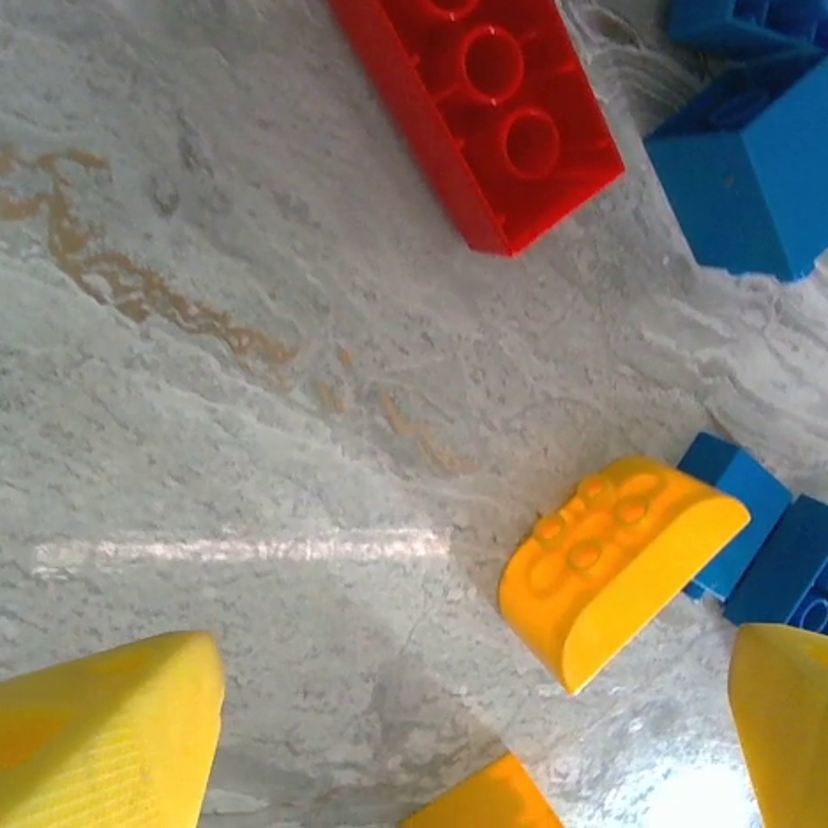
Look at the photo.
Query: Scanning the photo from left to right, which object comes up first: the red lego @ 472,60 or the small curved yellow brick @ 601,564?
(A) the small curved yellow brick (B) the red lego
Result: (B)
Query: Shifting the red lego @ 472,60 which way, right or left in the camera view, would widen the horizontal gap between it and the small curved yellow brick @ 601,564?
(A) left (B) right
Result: (A)
